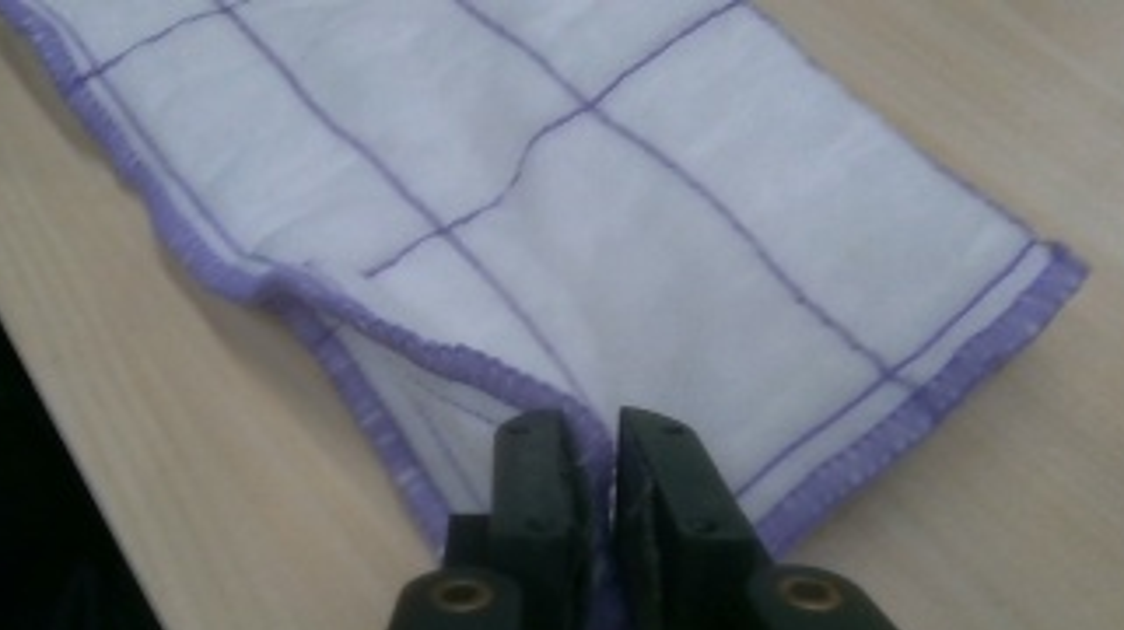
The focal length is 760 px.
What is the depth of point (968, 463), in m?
0.136
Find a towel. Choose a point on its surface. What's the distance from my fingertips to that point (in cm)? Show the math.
Where the fingertips would meet: at (577, 464), depth ≈ 11.2 cm
Towel: at (558, 201), depth ≈ 16.5 cm
Ahead = object depth - fingertip depth = 16.5 - 11.2 = 5.3 cm
Right of the fingertips ≈ 0.0 cm
Down from the fingertips ≈ -5.4 cm
Total distance = √(ahead² + right² + down²) = √(5.3² + 0.0² + (-5.4)²) = 7.6 cm
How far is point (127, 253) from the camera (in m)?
0.166
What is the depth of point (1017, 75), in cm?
18.1
